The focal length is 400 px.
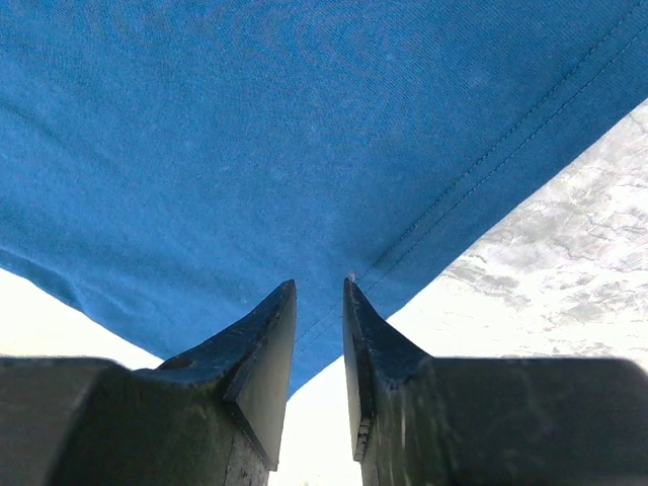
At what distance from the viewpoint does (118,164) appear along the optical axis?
0.159 m

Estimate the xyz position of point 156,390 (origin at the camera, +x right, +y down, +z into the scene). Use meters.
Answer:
(-0.019, 0.016, 0.043)

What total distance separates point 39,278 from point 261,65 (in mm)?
165

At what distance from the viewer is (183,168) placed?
6.20 inches

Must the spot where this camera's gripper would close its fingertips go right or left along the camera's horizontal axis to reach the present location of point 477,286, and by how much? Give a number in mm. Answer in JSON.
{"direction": "right", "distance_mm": 70}

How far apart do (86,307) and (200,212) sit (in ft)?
0.327

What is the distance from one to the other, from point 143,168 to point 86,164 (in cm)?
2.4

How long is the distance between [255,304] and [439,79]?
134mm

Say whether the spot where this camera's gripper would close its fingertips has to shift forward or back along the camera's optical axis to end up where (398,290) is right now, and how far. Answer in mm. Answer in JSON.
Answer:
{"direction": "forward", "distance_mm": 29}

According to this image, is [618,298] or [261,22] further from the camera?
[618,298]

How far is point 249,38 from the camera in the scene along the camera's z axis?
0.125m

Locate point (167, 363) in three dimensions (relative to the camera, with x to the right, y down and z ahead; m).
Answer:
(-0.031, 0.023, 0.075)

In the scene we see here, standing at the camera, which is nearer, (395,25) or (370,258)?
(395,25)

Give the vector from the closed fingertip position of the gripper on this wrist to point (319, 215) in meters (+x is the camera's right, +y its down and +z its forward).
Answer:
(0.000, -0.029, 0.014)

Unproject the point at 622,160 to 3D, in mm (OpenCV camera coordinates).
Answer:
(99, -28, 135)

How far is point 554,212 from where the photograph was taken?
0.150 m

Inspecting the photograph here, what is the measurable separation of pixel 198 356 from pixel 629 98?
0.140 m

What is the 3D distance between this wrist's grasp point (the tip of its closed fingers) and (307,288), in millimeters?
41

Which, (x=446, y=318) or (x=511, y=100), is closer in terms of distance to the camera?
(x=511, y=100)

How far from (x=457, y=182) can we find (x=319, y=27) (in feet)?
0.230

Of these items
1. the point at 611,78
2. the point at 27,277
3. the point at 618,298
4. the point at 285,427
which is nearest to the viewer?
the point at 611,78

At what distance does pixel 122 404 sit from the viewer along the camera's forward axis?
0.038 metres

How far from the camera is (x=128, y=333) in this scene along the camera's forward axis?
22.3 centimetres

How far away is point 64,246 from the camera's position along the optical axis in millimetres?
186

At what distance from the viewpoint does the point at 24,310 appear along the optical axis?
23.4cm

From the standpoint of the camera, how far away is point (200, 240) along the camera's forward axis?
179 millimetres

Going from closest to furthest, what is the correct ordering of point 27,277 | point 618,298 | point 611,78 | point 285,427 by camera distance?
point 611,78 → point 618,298 → point 27,277 → point 285,427
